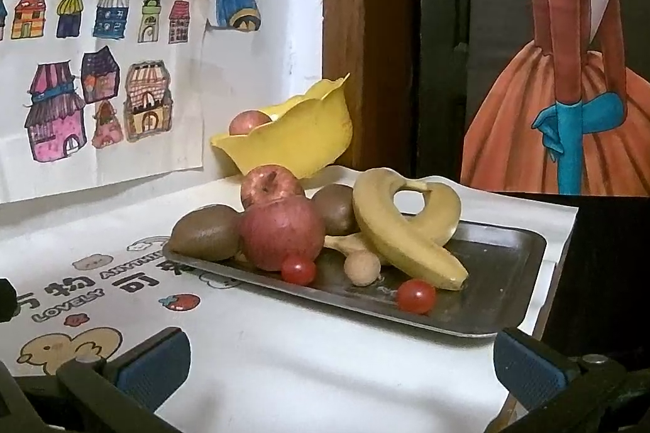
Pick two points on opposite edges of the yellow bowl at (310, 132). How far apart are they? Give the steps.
Actual size ≈ 16.7 cm
Edge pixels: (236, 166), (349, 112)
Size in the image = √((349 - 236)² + (166 - 112)²) = 125 px
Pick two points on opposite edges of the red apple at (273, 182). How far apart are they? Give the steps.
Actual size ≈ 5.8 cm
Edge pixels: (240, 190), (296, 178)
Size in the image = √((296 - 240)² + (190 - 178)²) = 57 px
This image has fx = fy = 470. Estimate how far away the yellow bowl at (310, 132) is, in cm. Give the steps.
Depth = focal length × actual size / size in the image = 470 × 16.7 / 125 = 62.8 cm
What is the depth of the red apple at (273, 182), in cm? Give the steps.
Depth = focal length × actual size / size in the image = 470 × 5.8 / 57 = 47.8 cm
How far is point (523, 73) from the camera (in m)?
0.927
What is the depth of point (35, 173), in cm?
43.7
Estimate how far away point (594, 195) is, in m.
1.013
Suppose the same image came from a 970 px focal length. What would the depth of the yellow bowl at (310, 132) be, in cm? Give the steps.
Depth = focal length × actual size / size in the image = 970 × 16.7 / 125 = 129.6 cm
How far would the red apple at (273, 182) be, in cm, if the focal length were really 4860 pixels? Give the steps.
Depth = focal length × actual size / size in the image = 4860 × 5.8 / 57 = 494.5 cm
